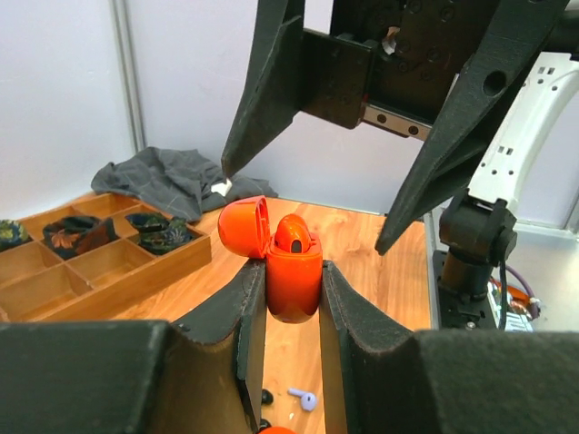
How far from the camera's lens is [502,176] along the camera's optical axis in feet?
1.41

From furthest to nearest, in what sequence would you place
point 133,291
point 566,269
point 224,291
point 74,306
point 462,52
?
point 566,269, point 133,291, point 74,306, point 462,52, point 224,291

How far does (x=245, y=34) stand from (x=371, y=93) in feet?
2.11

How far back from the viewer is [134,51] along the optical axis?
84.3 centimetres

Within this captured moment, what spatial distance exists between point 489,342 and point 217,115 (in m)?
0.88

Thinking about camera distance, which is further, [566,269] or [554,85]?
[566,269]

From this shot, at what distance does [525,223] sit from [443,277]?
0.35 metres

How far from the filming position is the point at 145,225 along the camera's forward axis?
0.50 metres

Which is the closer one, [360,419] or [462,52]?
[360,419]

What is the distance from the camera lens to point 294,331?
1.441 ft

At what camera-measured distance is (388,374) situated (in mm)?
45

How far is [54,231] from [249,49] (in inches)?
20.75

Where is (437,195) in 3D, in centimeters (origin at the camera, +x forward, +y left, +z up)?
(17.6, -7.4, 1.1)

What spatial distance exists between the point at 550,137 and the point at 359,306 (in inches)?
30.46

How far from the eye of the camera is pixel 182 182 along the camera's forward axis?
0.73 metres

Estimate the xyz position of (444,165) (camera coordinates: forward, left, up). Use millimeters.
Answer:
(155, -68, 23)

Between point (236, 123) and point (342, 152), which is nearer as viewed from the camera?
point (236, 123)

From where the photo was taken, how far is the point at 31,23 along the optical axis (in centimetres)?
63.7

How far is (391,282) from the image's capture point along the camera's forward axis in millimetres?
537

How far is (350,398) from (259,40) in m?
0.17

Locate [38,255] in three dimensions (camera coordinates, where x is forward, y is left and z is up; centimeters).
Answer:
(51.0, 36.1, -5.5)

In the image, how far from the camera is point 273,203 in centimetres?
77.2

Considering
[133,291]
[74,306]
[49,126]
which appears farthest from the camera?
[49,126]
